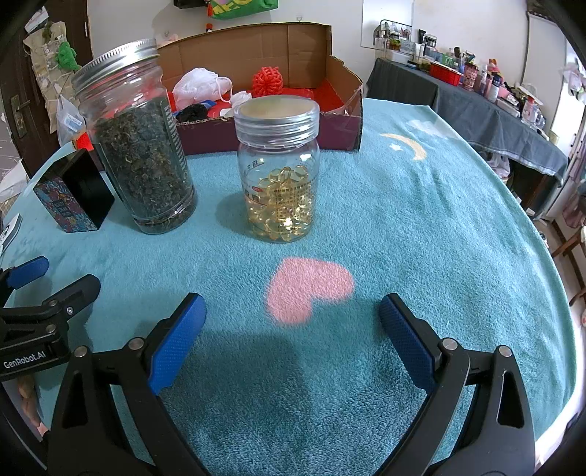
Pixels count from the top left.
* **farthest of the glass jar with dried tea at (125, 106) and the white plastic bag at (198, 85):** white plastic bag
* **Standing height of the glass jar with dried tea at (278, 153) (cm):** 7.7
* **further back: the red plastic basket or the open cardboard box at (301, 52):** red plastic basket
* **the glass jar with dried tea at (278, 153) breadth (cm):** 4.1
